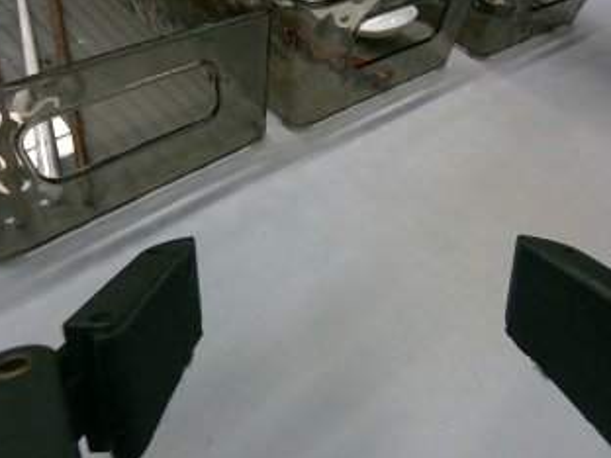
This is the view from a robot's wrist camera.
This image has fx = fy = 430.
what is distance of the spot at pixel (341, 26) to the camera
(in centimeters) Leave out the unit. 21.3
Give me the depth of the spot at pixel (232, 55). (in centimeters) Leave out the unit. 19.0
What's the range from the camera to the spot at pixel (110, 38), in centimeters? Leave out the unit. 29.1
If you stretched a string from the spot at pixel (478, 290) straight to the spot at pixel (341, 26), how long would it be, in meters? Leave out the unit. 0.148
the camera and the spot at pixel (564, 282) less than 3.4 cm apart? No
